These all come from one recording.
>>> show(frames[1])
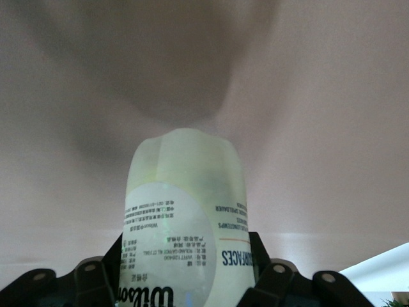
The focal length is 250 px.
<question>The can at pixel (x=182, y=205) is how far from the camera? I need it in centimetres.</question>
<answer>around 11.6 centimeters</answer>
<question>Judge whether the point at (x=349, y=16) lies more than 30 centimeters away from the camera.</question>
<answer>no</answer>
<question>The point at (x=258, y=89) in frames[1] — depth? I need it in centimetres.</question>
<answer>around 18.2 centimeters</answer>
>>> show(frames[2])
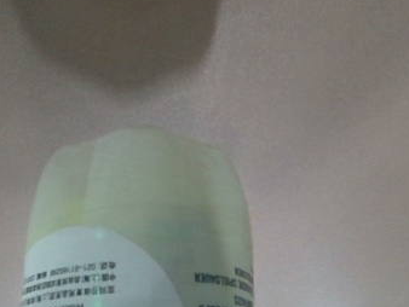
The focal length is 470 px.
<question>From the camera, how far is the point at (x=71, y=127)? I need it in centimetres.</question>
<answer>around 21.3 centimeters</answer>
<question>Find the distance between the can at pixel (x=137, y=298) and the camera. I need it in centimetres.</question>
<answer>around 11.2 centimeters</answer>
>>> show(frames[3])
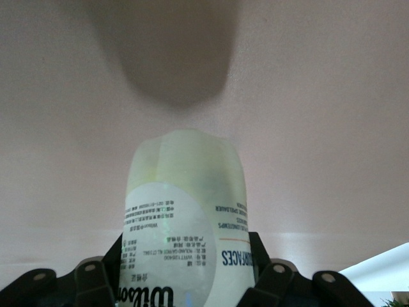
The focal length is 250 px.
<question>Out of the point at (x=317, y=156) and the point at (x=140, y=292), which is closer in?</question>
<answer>the point at (x=140, y=292)</answer>
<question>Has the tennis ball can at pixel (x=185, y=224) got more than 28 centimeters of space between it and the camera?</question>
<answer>no</answer>
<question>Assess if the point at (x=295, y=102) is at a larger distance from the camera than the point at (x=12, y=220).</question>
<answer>no</answer>
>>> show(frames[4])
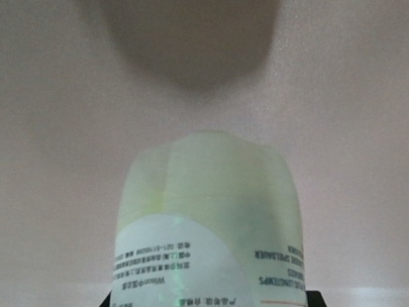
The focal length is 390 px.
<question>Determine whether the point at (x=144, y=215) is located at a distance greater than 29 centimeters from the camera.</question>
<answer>no</answer>
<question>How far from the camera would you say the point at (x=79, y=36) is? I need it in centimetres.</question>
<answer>around 17.3 centimeters</answer>
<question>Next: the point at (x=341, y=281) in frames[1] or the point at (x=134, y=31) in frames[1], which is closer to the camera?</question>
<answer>the point at (x=341, y=281) in frames[1]</answer>
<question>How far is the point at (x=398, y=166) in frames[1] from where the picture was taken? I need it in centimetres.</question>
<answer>around 27.0 centimeters</answer>
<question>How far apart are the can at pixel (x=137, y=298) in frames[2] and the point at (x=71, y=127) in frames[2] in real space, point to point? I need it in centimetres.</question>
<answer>around 12.0 centimeters</answer>
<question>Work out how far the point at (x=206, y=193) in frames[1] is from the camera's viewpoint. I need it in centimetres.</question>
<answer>around 12.1 centimeters</answer>
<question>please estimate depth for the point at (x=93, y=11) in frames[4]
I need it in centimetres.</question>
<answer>around 16.4 centimeters</answer>
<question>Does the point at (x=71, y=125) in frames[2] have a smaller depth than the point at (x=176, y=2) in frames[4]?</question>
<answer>no</answer>
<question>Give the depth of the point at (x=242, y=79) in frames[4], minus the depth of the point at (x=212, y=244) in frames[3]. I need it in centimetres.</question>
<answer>7.2 centimeters</answer>
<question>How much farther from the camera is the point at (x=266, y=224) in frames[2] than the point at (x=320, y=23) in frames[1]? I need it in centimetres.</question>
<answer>14.7 centimeters</answer>
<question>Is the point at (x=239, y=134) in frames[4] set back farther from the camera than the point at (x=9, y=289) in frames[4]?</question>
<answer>no</answer>
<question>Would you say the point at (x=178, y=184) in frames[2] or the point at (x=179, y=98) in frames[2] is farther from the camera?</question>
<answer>the point at (x=179, y=98) in frames[2]</answer>
